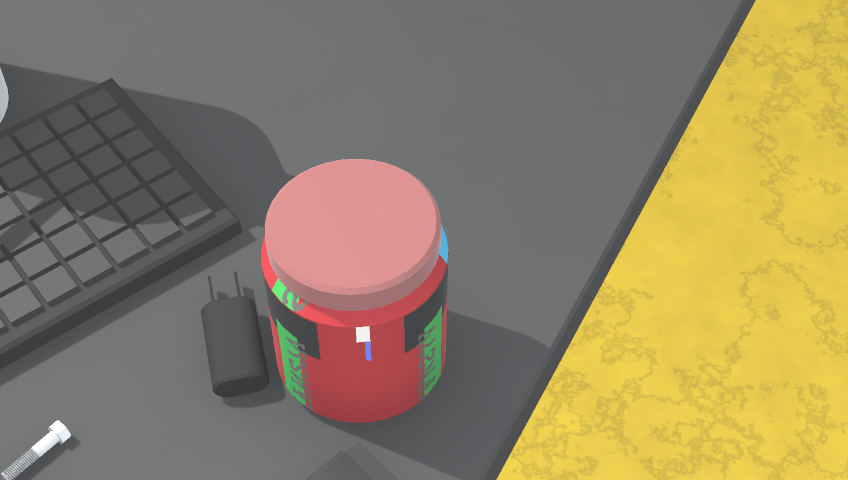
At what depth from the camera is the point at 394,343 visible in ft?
1.802

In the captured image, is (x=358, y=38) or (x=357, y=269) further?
(x=358, y=38)

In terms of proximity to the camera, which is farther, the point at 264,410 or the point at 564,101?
the point at 564,101

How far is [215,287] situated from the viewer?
0.647 m

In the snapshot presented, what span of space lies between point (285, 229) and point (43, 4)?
32.3 cm

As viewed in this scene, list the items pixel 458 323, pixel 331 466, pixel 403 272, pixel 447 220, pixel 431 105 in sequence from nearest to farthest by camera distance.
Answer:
pixel 403 272, pixel 331 466, pixel 458 323, pixel 447 220, pixel 431 105

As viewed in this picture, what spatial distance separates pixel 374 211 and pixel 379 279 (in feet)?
0.117

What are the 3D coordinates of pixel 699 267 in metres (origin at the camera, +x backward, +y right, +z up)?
(-1.647, 0.347, -0.035)

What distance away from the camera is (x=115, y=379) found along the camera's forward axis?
2.012ft

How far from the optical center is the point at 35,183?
667 millimetres

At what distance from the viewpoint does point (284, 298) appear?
54.1 centimetres

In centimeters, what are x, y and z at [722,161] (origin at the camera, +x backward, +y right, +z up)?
(-176.1, 40.2, 10.6)

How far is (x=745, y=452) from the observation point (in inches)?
58.30

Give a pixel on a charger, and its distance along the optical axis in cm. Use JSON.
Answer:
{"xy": [234, 345], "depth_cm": 60.6}

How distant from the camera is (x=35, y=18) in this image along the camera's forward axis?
0.771 meters

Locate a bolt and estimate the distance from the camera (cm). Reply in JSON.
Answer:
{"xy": [38, 450], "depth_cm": 58.1}

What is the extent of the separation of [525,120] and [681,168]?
1.074 m

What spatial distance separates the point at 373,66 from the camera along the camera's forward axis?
0.746 meters

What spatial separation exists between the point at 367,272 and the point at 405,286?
0.055 feet
